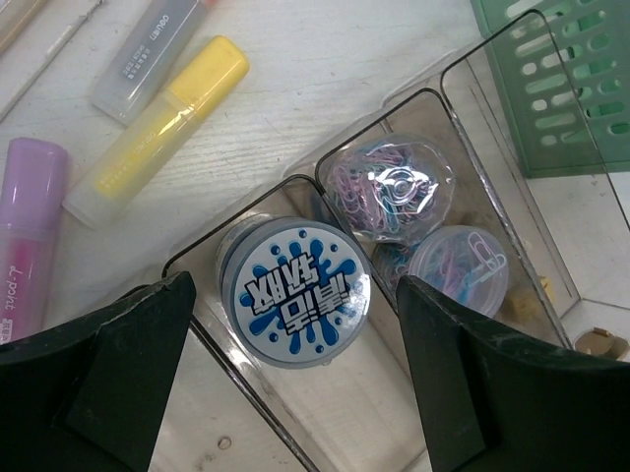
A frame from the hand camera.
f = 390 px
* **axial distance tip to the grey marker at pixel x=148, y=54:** 10.8 centimeters.
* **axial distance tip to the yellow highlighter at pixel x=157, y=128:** 8.2 centimeters.
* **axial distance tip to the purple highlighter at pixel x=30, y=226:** 3.5 centimeters.
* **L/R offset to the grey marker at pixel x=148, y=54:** Left 7.4 centimeters.
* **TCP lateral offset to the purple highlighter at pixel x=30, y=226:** Left 12.4 centimeters.
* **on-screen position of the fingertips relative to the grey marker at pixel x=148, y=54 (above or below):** Below.
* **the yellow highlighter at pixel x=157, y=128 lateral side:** Left.
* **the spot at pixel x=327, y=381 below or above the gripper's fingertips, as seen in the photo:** Below.
